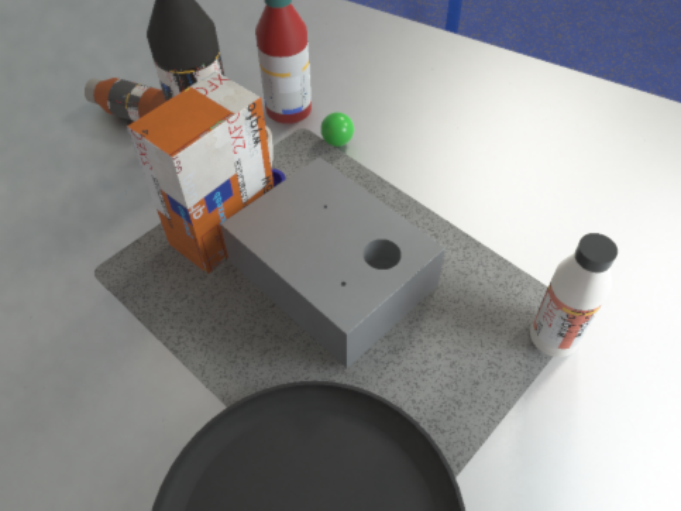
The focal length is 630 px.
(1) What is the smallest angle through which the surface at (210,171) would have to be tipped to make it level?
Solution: 90 degrees.
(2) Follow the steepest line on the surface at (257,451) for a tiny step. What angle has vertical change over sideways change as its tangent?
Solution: 0 degrees.
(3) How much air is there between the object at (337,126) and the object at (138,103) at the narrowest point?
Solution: 192 mm.
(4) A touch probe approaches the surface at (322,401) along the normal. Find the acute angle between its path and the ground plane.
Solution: 63 degrees.
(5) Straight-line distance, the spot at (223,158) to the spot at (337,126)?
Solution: 198 mm.
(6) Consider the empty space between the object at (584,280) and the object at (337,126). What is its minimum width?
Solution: 294 mm.
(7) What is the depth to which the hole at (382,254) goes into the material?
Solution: 30 mm.
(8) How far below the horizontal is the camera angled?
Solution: 53 degrees.
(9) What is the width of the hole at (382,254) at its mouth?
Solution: 35 mm.
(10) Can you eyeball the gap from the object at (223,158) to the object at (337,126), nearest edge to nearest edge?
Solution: 111 mm.
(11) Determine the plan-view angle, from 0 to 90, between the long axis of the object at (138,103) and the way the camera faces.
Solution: 67 degrees.
